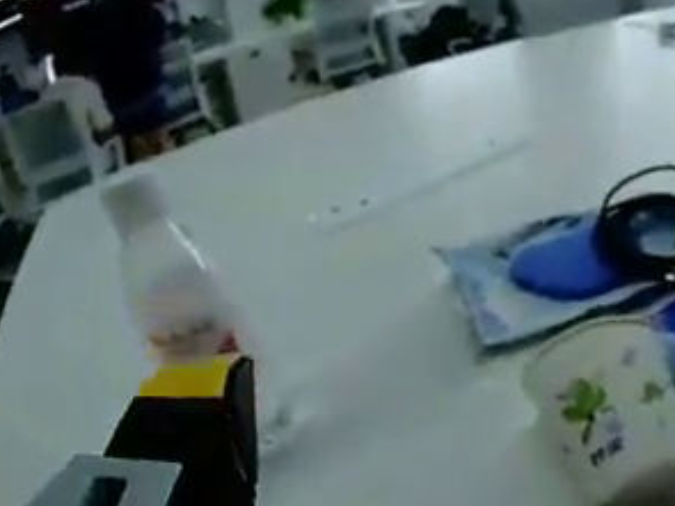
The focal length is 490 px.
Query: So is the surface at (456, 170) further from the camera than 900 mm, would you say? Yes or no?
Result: No
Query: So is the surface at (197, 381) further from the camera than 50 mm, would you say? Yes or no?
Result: Yes
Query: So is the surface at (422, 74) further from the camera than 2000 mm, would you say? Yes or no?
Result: No
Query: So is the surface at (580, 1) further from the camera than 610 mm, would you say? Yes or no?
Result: Yes
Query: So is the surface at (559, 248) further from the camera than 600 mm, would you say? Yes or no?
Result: No
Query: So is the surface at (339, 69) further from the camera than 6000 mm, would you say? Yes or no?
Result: No
